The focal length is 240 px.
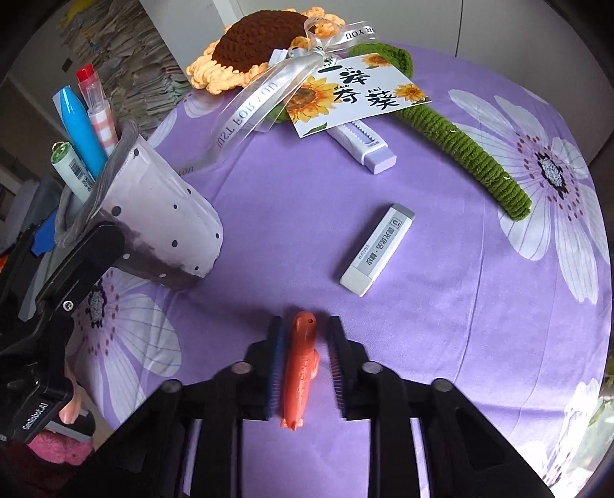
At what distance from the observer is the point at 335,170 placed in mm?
161

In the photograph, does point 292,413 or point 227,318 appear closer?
point 292,413

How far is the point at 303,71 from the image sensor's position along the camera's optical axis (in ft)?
0.450

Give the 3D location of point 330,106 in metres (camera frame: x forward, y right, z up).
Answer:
(0.149, 0.019, 0.117)

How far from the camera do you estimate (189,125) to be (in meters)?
0.225

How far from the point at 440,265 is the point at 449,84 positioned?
9.09 inches

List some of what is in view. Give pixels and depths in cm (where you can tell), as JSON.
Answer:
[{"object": "lilac-white correction tape", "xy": [363, 144], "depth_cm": 14.8}, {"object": "white eraser", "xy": [378, 249], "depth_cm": 12.8}, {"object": "crochet sunflower", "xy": [261, 50]}]

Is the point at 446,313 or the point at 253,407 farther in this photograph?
the point at 446,313

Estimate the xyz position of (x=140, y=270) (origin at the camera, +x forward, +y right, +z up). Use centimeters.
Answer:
(11.1, -9.4, -0.5)

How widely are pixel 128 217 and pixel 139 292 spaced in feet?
0.354

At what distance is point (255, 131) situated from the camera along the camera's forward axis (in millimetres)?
189

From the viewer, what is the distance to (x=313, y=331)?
123 mm

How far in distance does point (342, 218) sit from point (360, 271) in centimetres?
4.0

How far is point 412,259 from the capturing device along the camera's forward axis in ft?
0.433

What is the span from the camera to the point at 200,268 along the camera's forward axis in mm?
144

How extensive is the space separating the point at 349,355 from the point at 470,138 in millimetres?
169

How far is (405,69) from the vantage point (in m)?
0.176

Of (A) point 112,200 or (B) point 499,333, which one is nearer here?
(A) point 112,200
